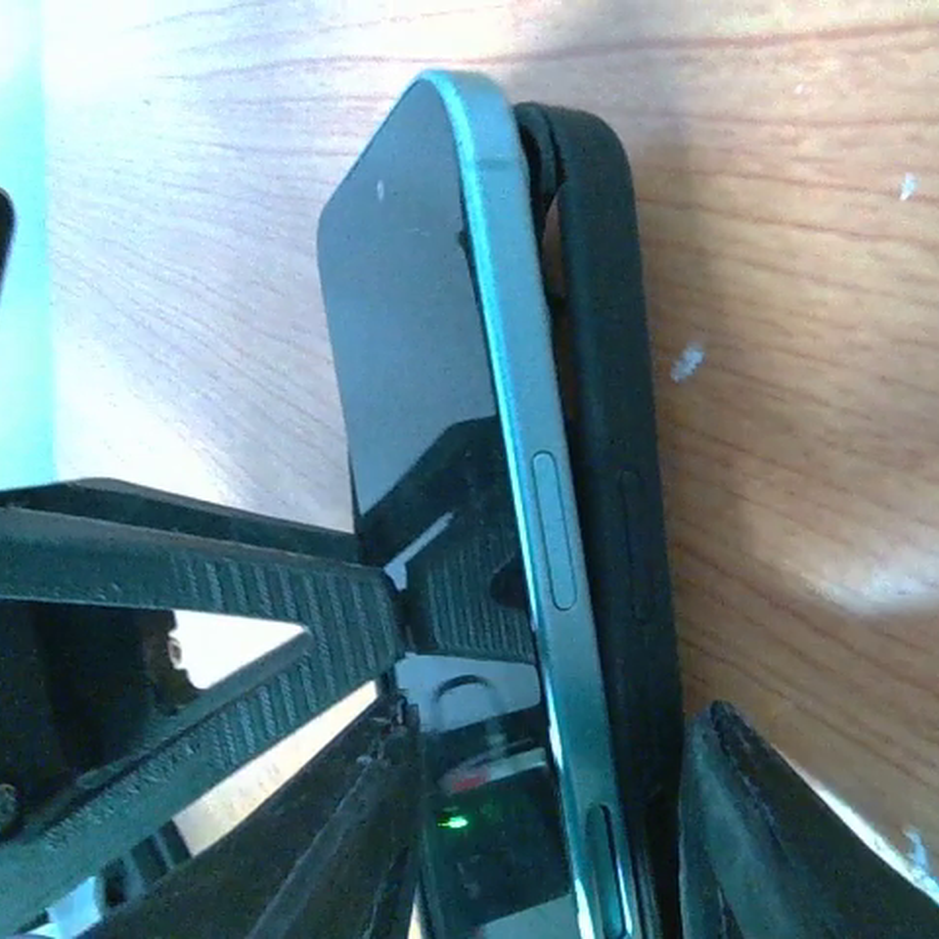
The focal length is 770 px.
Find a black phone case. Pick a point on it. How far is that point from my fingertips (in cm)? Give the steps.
Where the fingertips would meet: at (556, 726), depth ≈ 9.6 cm
Black phone case: at (578, 165), depth ≈ 9.3 cm
Ahead = object depth − fingertip depth = 9.3 − 9.6 = -0.3 cm
Right of the fingertips ≈ 0.3 cm
Down from the fingertips ≈ -6.9 cm
Total distance = √(ahead² + right² + down²) = √((-0.3)² + 0.3² + (-6.9)²) = 6.9 cm
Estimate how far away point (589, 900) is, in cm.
9.0
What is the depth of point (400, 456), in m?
0.122
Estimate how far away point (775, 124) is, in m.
0.091
